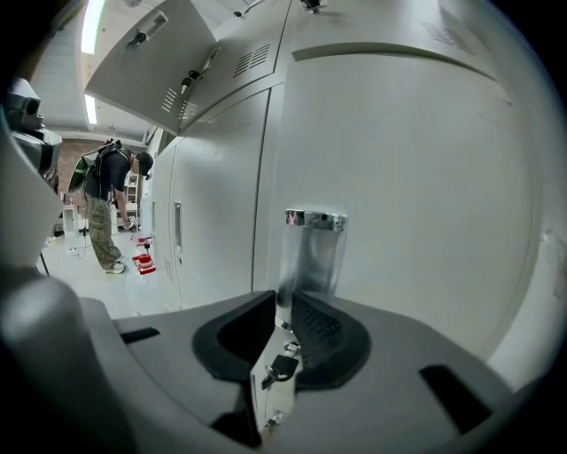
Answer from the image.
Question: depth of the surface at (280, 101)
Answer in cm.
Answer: ~10.9 cm

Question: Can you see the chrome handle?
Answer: yes

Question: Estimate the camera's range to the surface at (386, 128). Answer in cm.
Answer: ~7.1 cm

